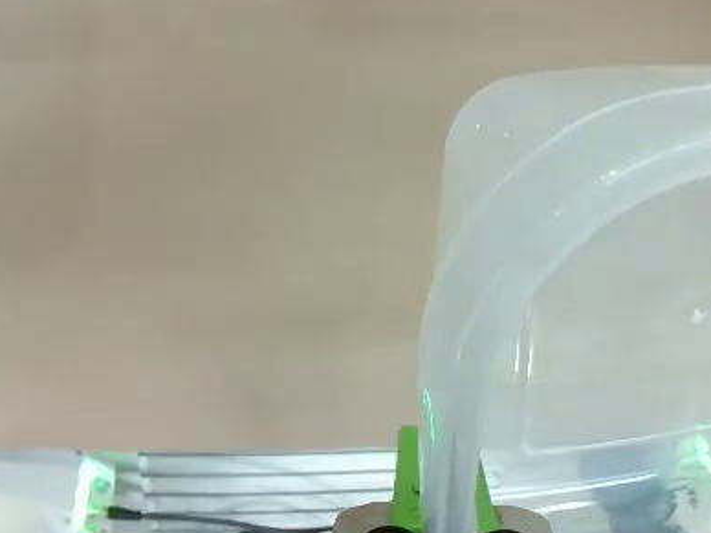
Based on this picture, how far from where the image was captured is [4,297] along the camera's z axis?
369 millimetres

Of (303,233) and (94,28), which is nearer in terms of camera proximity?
(94,28)

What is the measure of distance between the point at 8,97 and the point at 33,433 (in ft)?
0.77

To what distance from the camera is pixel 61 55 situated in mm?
308

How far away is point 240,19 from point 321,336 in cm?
19.8

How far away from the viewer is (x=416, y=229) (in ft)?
1.27

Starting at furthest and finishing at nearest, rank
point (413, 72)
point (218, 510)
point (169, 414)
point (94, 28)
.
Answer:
1. point (218, 510)
2. point (169, 414)
3. point (413, 72)
4. point (94, 28)

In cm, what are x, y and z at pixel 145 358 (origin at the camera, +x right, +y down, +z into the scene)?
(-13.3, 5.6, 40.3)

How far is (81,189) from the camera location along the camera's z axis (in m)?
0.34

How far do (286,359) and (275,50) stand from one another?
0.19 m

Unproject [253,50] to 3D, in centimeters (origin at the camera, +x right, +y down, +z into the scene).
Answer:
(-5.2, -11.0, 32.3)

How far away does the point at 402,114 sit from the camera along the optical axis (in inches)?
13.78

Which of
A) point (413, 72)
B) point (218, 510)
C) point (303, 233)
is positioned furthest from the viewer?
point (218, 510)

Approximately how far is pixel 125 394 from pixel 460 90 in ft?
0.93

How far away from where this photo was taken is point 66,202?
0.35m

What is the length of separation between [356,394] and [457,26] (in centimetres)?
24.6

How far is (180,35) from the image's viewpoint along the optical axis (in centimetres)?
31.3

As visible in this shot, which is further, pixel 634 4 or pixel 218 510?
pixel 218 510

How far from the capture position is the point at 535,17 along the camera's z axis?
331mm

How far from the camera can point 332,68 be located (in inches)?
13.11

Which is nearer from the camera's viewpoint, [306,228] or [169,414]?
[306,228]

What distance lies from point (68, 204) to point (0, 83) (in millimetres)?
78

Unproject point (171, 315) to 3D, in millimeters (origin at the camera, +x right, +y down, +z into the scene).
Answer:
(-112, 29, 392)
